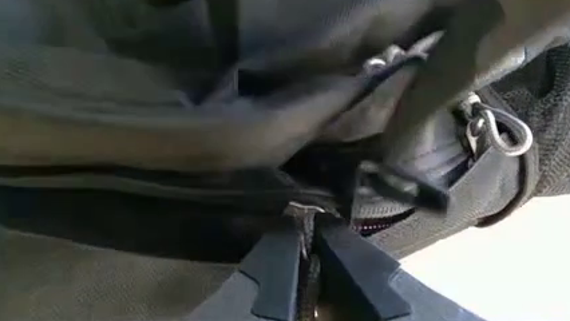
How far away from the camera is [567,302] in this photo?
0.937 feet

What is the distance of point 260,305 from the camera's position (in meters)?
0.06

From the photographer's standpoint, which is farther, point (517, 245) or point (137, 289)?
point (517, 245)

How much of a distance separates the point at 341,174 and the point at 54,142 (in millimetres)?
76

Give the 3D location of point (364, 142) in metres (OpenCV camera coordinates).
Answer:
(0.022, -0.005, 0.123)

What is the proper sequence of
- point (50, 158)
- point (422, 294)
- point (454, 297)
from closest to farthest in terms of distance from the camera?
point (422, 294)
point (50, 158)
point (454, 297)

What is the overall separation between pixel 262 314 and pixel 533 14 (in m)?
0.07

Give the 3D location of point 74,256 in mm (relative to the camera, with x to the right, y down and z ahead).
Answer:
(-57, 26, 114)

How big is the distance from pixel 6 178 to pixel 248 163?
64 millimetres

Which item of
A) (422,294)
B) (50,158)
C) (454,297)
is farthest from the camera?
(454,297)

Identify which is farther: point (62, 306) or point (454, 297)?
point (454, 297)

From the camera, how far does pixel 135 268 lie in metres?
0.12

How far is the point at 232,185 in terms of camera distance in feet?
0.38

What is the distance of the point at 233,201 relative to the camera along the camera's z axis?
0.376ft

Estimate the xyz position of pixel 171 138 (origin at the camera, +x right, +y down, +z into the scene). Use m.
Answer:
(-0.028, -0.006, 0.108)

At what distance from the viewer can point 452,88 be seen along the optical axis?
0.10m

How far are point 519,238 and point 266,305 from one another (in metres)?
0.27

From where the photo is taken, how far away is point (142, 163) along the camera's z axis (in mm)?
111

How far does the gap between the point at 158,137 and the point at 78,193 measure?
29 millimetres

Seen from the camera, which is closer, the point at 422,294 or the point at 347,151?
the point at 422,294

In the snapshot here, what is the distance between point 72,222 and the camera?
0.371 feet

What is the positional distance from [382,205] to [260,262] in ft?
0.19

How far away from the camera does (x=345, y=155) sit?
123mm
